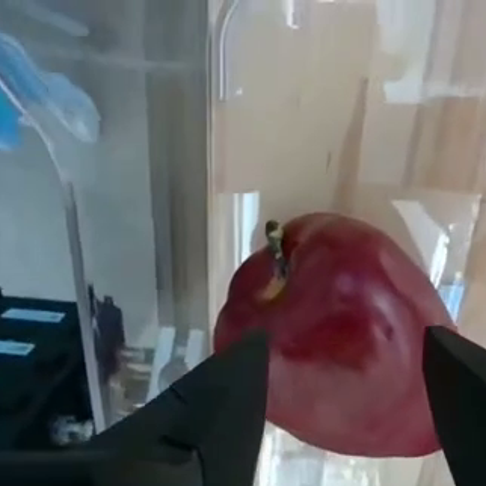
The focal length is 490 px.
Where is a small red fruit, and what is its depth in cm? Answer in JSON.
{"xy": [337, 362], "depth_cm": 12.8}
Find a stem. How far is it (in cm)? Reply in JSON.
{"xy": [273, 248], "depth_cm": 14.3}
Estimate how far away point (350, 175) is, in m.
0.179
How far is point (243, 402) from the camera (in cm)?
7.8
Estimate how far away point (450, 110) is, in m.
0.169
